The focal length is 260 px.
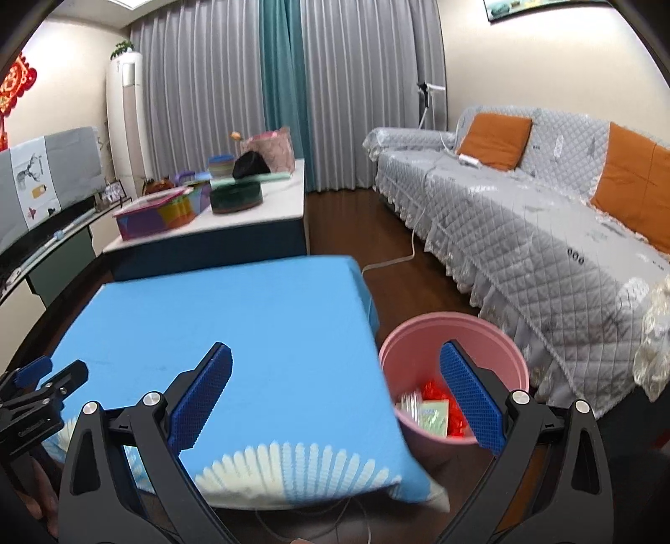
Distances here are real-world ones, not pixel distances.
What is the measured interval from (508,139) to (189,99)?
97.80 inches

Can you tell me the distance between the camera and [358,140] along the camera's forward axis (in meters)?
2.09

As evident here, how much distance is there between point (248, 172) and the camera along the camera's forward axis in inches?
33.49

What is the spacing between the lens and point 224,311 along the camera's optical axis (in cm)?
42.4

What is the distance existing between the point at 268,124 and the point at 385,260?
1.64 m

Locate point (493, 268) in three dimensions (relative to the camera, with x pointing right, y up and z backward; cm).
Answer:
(44.9, 1.9, -63.3)

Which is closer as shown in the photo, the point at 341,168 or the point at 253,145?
the point at 253,145

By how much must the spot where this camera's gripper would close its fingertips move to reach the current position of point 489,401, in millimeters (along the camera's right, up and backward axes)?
(50, -5, 63)

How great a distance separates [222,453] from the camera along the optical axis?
211 millimetres

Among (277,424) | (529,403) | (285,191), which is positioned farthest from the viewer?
(285,191)

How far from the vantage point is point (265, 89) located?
1.73 m

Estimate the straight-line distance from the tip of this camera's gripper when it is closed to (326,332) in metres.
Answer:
0.25

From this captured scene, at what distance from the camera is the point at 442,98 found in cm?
184.0

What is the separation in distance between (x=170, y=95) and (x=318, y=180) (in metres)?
1.71

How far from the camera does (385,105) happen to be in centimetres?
193.7

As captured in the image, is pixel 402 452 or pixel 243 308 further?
pixel 243 308

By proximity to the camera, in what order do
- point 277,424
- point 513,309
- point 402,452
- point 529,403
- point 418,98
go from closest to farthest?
point 529,403, point 402,452, point 277,424, point 513,309, point 418,98

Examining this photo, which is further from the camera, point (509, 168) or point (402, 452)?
point (509, 168)

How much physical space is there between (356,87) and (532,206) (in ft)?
6.49

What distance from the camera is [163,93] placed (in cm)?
152.8

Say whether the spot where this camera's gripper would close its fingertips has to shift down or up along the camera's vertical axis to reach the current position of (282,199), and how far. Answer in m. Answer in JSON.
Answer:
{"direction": "up", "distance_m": 0.236}

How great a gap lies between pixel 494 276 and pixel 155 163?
266.7cm

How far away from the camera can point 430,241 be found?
1.02 metres

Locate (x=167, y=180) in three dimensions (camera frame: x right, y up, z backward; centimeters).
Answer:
(-49.5, 28.0, -60.6)

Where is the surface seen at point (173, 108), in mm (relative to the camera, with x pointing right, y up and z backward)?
(-1481, 1532, -1644)

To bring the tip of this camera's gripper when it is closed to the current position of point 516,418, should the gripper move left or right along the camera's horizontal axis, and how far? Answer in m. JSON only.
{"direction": "right", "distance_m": 0.054}

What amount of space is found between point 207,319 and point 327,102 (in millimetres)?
2160
